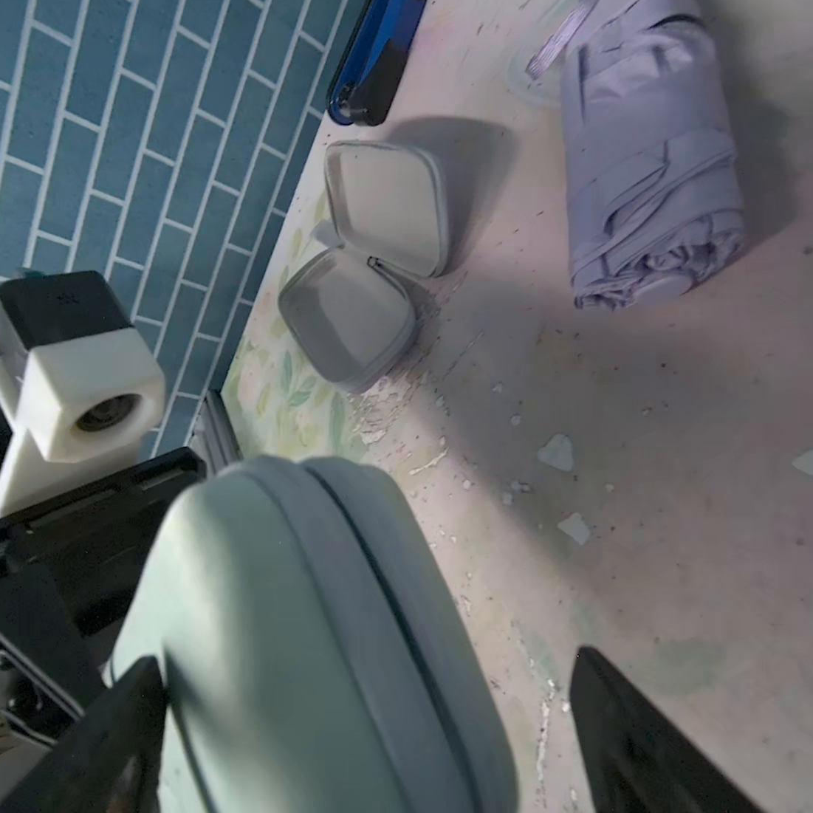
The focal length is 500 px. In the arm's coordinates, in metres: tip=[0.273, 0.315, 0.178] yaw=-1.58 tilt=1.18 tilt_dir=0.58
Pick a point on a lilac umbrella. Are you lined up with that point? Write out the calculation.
Lilac umbrella: at (644, 157)
Going straight down, the gripper lands at: (719, 649)
Gap right in the picture ≈ 0.032 m, ignoring height (the point only appears left of the landing spot because of the viewpoint)
Gap up in the picture ≈ 0.171 m
Picture right, in the arm's axes = (cos(yaw), sin(yaw)) = (cos(-1.58), sin(-1.58)) = (-0.009, -1.000)
Picture up, in the arm's axes = (-sin(yaw), cos(yaw)) = (1.000, -0.009)
Move = gap right × picture right + gap up × picture up = 0.032 × (-0.009, -1.000) + 0.171 × (1.000, -0.009) = (0.171, -0.034) m
Target = tip + move = (0.273, 0.315) + (0.171, -0.034) = (0.444, 0.281) m
Length of the move = √(0.171² + (-0.034)²) = 0.174 m
Lined up (within 0.02 m)? 0.174 ≥ 0.02, so no
